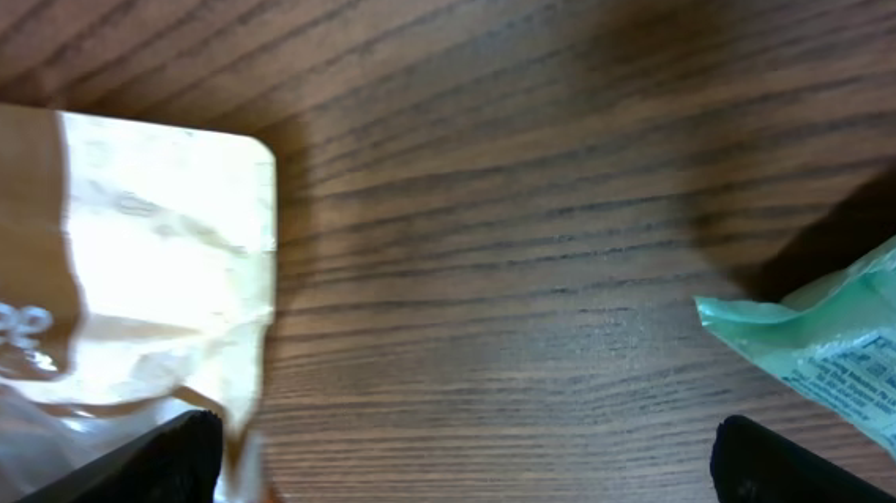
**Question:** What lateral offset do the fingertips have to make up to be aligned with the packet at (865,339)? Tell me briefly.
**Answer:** For the packet at (865,339): 7.3cm right.

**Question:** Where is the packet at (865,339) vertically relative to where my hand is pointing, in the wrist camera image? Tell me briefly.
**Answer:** Target offset 1.7cm up.

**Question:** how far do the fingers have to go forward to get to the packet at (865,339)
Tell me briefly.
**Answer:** Approx. 0.7cm.

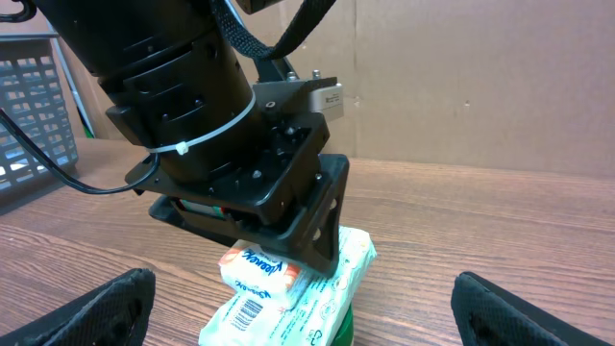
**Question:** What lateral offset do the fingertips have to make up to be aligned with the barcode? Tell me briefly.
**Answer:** For the barcode: 3.1cm left.

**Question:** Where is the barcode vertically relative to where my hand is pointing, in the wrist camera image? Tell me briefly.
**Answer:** Target offset 7.3cm down.

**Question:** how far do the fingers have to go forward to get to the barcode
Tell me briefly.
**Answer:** Approx. 5.6cm.

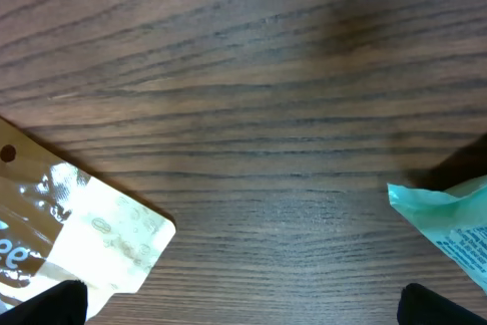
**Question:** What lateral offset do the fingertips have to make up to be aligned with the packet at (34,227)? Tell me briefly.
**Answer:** For the packet at (34,227): 10.0cm left.

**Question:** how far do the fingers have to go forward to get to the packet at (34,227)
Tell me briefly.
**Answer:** Approx. 5.8cm.

